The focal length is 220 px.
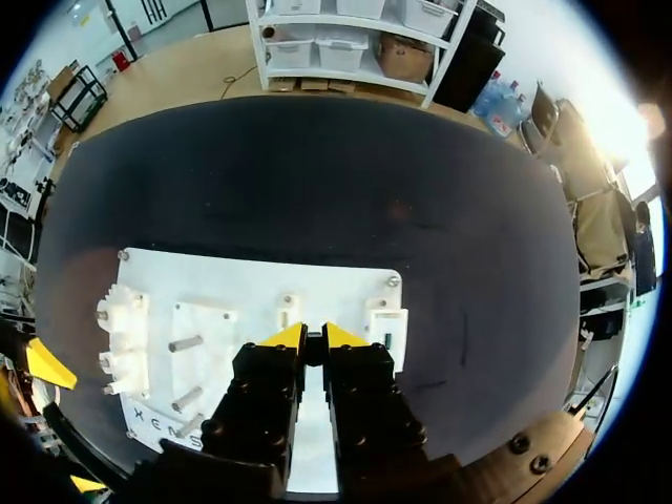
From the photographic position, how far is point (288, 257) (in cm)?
18.7

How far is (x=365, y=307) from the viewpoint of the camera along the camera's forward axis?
0.174m

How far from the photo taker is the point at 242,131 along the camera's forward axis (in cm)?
22.3

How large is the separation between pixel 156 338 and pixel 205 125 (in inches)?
10.03

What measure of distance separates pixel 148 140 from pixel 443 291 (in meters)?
0.419

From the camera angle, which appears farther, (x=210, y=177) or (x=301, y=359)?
(x=210, y=177)

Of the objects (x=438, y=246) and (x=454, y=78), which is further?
(x=454, y=78)

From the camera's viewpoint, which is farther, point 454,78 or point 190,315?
point 454,78

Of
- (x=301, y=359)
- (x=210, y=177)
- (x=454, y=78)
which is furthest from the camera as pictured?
(x=454, y=78)

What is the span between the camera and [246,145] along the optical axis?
218 mm

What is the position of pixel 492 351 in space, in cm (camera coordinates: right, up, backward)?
(18.2, -11.4, -16.7)

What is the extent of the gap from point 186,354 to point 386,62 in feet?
4.973

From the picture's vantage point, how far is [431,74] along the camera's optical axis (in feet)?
3.227

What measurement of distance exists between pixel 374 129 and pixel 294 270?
7.22 inches

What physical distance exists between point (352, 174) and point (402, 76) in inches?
52.55

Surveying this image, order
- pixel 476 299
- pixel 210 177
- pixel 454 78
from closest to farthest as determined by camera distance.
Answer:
pixel 476 299 < pixel 210 177 < pixel 454 78

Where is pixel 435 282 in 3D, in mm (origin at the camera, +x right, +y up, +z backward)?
(103, -35, -186)

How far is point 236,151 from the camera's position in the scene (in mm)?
215

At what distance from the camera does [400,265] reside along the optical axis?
0.189 meters

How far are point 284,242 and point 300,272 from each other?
0.031 meters

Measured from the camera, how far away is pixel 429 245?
0.195 meters

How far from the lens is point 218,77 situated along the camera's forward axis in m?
1.156

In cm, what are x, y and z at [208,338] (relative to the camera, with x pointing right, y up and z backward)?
(-9.7, -7.8, -15.7)
